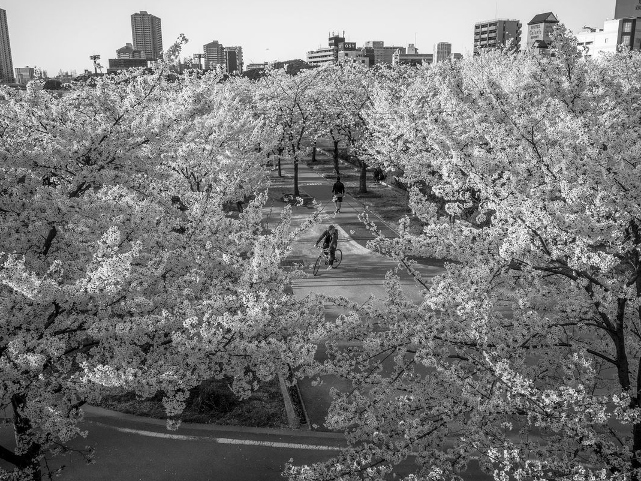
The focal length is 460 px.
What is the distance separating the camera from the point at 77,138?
8066 mm

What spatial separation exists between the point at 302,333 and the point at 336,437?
3.37 metres

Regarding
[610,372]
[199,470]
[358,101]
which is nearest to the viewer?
[199,470]

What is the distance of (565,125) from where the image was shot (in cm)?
638

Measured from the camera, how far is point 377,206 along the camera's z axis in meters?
26.0

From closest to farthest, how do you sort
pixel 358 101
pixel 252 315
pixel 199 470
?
pixel 252 315
pixel 199 470
pixel 358 101

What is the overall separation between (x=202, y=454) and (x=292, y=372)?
2591 millimetres

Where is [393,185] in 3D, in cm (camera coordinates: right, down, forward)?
(486, -363, 3022)

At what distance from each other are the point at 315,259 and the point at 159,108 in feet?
31.0

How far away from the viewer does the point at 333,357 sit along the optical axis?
11920 millimetres

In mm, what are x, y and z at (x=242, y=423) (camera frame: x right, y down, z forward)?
(-1585, 3735, 9509)

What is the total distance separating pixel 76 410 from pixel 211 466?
3275 mm

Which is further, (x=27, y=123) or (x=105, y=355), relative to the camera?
(x=27, y=123)

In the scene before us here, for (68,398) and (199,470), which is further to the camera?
(199,470)

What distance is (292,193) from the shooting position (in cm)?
2911

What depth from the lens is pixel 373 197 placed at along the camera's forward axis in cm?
2809

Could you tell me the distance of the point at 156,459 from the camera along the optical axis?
8.63 meters

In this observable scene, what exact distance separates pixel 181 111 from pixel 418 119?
11.9 metres

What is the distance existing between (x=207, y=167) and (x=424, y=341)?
407 inches

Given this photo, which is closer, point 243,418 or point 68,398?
point 68,398

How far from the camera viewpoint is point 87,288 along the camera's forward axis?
5.43 meters

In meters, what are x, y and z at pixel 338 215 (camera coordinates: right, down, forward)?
(0.96, -1.34, 24.07)

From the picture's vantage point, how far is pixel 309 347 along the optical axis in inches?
238
